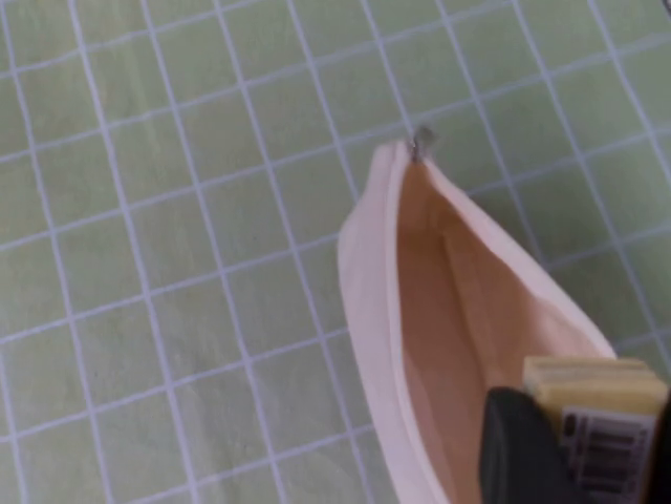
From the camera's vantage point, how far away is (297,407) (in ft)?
1.04

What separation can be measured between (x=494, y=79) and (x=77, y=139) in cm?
23.4

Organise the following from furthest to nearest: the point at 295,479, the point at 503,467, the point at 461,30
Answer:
the point at 461,30, the point at 295,479, the point at 503,467

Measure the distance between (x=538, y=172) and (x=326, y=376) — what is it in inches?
6.23

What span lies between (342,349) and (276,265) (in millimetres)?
56

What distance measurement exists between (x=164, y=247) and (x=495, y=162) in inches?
7.26

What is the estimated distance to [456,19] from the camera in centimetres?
36.6

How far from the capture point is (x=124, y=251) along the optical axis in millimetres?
337

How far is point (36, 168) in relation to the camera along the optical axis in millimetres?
347

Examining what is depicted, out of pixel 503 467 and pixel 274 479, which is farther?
pixel 274 479

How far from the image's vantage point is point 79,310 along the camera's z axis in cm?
33.0

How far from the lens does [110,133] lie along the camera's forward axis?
35.2cm

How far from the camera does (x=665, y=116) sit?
35.3 centimetres

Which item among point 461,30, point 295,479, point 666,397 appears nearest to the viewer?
point 666,397

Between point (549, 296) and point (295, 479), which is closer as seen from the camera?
point (549, 296)

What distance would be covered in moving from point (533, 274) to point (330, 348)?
0.417 feet

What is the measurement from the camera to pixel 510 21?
0.36 meters

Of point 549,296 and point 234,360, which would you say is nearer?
point 549,296

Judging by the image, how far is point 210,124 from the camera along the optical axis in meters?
0.35

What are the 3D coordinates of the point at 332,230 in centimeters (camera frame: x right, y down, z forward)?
(0.0, -1.9, 34.0)

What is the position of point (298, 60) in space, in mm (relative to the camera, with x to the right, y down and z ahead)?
(-20, -116, 362)

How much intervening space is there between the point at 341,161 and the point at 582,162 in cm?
13.1

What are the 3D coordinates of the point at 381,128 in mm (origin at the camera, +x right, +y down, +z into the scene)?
(26, -76, 353)
